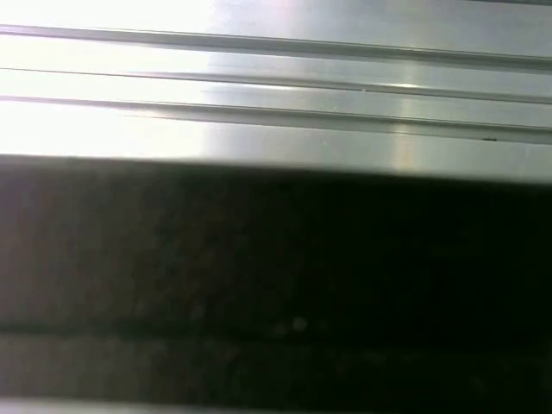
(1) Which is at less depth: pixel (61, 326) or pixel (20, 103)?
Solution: Pixel (61, 326).
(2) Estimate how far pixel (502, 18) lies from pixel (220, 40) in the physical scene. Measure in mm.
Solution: 159 mm.
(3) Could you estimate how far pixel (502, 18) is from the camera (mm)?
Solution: 191 mm.
